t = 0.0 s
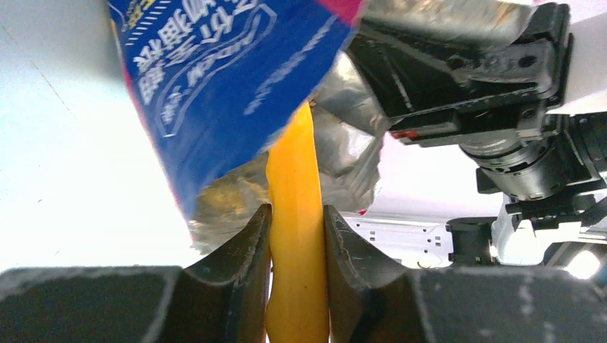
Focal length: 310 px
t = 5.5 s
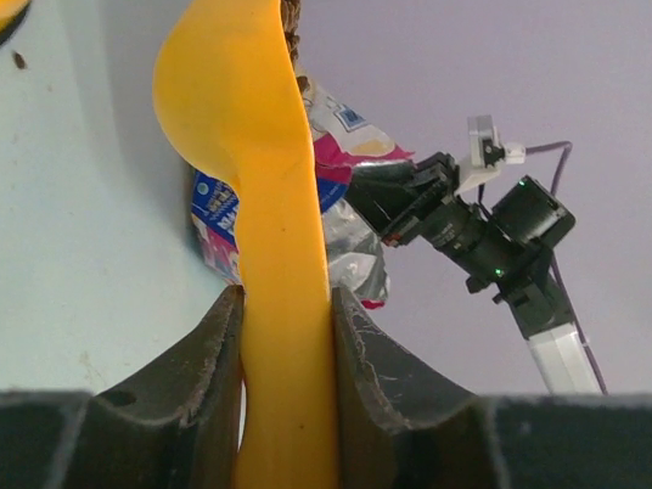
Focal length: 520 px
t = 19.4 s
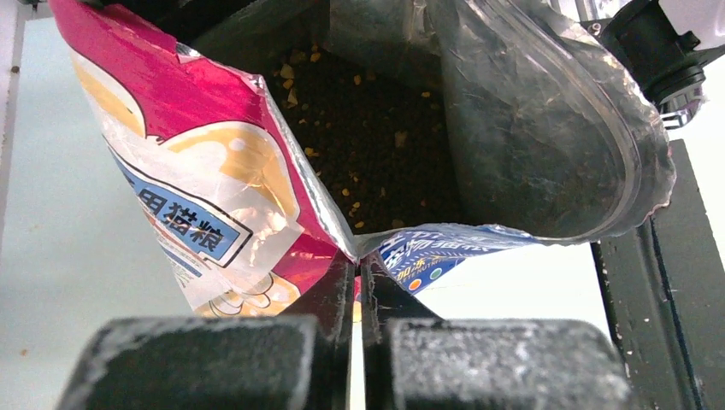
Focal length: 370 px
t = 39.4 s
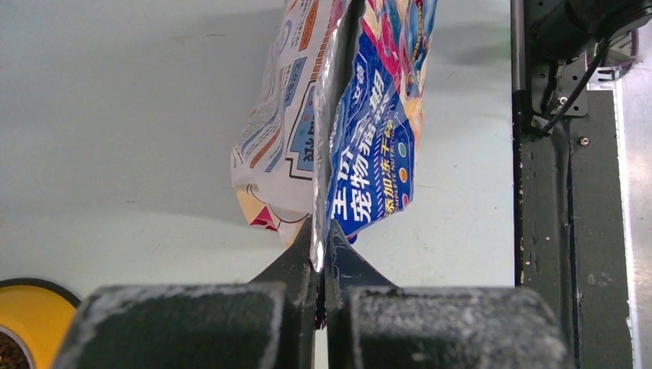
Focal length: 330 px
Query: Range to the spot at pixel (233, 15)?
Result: 44.1 centimeters
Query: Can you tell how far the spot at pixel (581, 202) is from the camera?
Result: 39.2 centimeters
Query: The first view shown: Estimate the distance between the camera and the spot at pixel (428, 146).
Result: 21.5 centimeters
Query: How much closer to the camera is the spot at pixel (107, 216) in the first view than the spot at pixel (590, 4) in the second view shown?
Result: 67.1 centimeters
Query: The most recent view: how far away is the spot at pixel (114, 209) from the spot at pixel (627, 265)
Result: 61.3 centimeters
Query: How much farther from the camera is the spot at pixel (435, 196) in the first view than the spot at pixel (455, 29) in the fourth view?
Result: 38.6 centimeters
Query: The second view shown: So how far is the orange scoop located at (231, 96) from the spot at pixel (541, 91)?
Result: 90.8 centimeters
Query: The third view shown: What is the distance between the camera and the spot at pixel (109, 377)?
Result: 3.1 centimeters
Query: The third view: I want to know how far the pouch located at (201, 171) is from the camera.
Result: 13.7 centimeters
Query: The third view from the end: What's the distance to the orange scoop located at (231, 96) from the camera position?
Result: 13.7 centimeters
